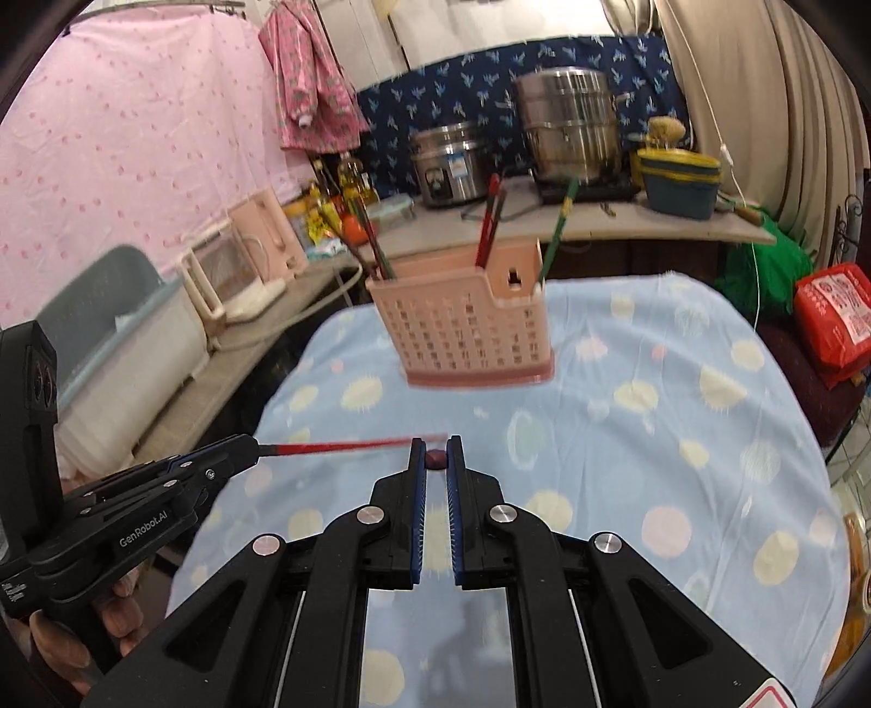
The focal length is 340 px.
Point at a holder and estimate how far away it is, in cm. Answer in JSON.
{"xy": [464, 325], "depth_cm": 34.8}
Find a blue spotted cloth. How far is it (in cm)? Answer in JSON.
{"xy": [667, 433], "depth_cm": 25.6}
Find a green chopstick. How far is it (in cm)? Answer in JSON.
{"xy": [545, 266], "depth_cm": 32.4}
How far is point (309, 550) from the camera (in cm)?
6.7
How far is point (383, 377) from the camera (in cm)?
46.4
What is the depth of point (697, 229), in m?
0.523
